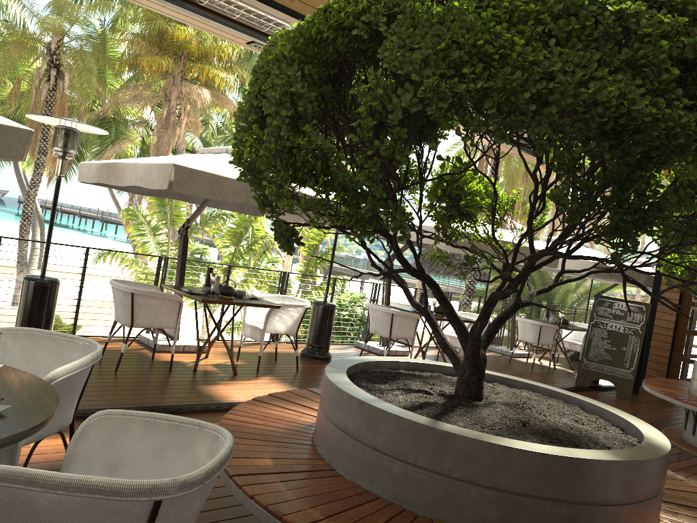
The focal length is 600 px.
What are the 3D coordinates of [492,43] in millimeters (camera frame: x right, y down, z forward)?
(399, -571, 1675)

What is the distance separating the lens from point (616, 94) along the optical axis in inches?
59.0

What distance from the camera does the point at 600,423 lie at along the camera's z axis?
302 cm

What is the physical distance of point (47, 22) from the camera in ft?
57.9

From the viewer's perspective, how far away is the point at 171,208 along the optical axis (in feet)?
43.0

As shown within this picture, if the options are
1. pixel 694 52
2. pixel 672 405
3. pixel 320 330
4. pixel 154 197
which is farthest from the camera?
pixel 154 197

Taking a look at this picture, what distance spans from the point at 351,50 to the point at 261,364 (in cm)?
497

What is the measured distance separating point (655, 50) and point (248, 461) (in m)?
2.05

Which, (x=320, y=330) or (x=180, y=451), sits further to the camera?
(x=320, y=330)

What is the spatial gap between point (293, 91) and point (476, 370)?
159 centimetres

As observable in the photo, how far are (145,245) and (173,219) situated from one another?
2.67ft

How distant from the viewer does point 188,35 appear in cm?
1908

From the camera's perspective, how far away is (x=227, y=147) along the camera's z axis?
5938mm

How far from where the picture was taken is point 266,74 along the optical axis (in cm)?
217

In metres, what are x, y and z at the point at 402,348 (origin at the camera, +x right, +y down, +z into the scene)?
(0.82, 1.49, 9.16)

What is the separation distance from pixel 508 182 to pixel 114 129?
60.0 feet

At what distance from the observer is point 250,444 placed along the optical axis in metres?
2.68

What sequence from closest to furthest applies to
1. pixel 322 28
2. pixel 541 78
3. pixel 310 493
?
pixel 541 78, pixel 322 28, pixel 310 493

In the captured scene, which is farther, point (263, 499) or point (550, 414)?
point (550, 414)

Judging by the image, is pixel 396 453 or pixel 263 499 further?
pixel 396 453

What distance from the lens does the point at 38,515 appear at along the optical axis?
5.16 ft

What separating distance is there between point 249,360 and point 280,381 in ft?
2.85

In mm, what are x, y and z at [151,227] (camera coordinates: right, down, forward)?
(-4357, -505, 13345)
